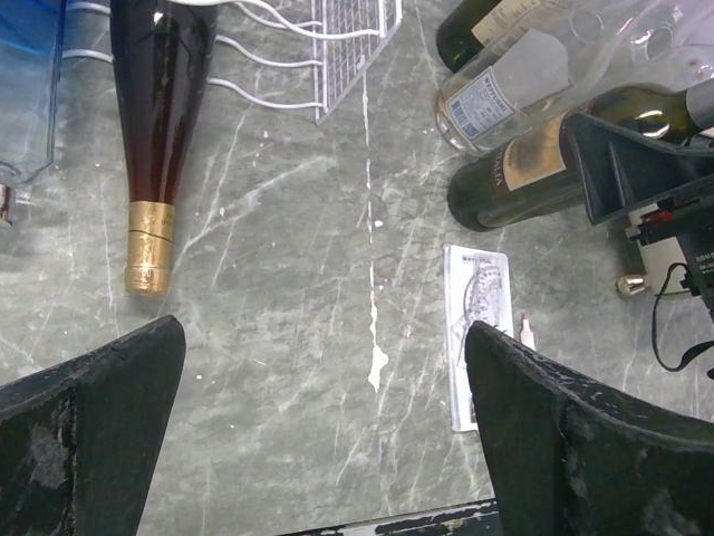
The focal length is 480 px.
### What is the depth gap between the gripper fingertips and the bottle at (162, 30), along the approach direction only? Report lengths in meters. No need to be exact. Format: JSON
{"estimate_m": 0.25}

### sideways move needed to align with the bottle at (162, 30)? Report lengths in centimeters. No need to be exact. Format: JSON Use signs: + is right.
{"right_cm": -12}

